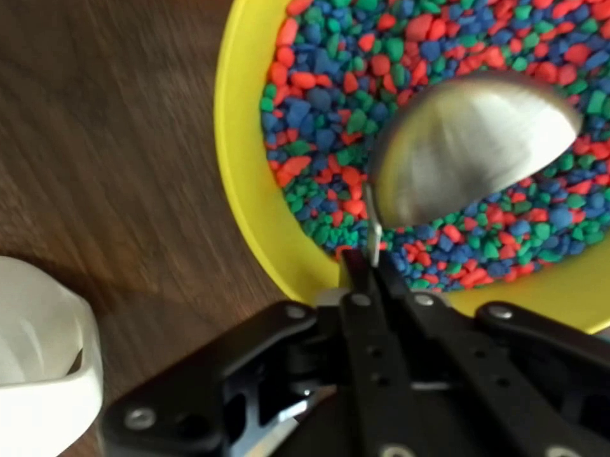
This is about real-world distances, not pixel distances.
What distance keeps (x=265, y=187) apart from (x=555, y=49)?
0.116m

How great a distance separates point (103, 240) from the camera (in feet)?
0.737

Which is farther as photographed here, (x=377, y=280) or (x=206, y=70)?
(x=206, y=70)

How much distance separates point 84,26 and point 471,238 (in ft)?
0.594

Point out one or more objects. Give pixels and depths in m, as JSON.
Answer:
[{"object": "silver ladle", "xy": [469, 148], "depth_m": 0.131}]

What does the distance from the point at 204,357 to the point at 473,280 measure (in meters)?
0.128

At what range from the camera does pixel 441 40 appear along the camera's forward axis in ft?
0.562

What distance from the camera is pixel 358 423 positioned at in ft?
0.248

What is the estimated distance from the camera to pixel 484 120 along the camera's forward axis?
5.09 inches

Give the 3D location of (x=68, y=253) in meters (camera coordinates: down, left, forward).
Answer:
(0.013, 0.118, 0.226)

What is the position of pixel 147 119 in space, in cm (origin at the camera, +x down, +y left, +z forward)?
(-4.9, 7.1, 20.6)

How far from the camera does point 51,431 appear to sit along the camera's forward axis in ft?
0.522

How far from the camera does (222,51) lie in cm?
13.6

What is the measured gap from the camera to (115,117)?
20.5 cm

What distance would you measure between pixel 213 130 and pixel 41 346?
11.7 centimetres

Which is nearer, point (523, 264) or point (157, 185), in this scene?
point (523, 264)

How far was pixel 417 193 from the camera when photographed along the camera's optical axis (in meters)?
0.138

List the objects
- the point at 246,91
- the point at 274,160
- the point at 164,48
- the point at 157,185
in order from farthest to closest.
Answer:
1. the point at 157,185
2. the point at 164,48
3. the point at 274,160
4. the point at 246,91
